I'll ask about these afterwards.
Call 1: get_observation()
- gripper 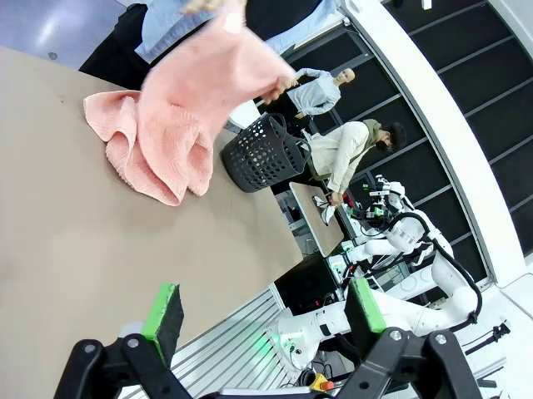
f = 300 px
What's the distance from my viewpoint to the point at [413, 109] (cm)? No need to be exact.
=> Roughly 438 centimeters from the viewpoint.
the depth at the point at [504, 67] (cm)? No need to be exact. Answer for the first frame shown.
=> I'd estimate 351 centimeters.
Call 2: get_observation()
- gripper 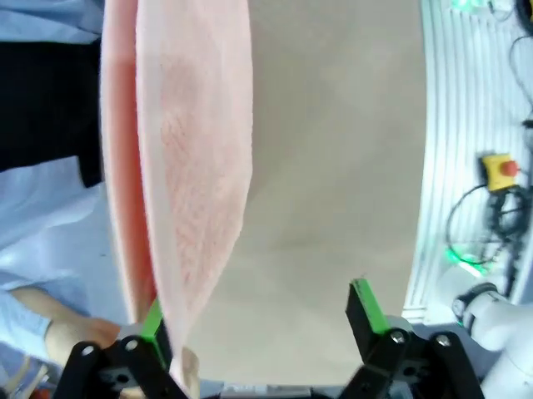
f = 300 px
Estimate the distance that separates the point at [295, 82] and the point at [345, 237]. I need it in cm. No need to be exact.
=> Somewhere around 28 centimeters.
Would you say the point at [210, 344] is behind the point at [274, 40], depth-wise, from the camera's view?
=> Yep
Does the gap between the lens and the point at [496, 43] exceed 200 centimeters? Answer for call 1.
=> Yep
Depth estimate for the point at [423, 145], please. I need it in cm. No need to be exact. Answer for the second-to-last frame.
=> About 441 centimeters.
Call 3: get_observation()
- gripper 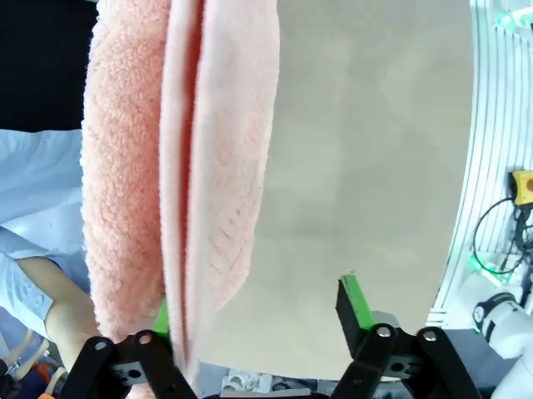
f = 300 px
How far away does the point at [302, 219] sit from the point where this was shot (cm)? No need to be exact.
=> The point at [302, 219] sits about 53 centimeters away.
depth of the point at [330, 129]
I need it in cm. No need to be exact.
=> Approximately 49 centimeters.
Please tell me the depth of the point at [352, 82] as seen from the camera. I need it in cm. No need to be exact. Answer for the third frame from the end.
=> Estimated at 481 centimeters.
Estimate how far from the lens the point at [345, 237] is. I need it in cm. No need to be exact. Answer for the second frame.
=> Roughly 52 centimeters from the viewpoint.
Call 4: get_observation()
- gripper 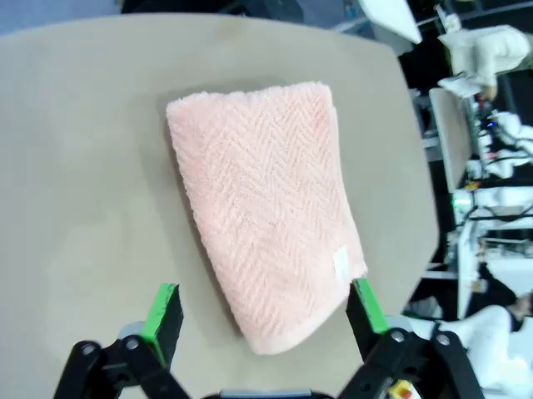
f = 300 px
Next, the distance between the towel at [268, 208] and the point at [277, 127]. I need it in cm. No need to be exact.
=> Roughly 8 centimeters.
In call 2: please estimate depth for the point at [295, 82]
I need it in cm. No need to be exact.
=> Close to 47 centimeters.
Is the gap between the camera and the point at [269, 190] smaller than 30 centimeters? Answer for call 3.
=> Nope
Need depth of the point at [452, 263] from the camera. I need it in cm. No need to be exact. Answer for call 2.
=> It's about 65 centimeters away.
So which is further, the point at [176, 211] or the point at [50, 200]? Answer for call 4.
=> The point at [176, 211] is deeper.
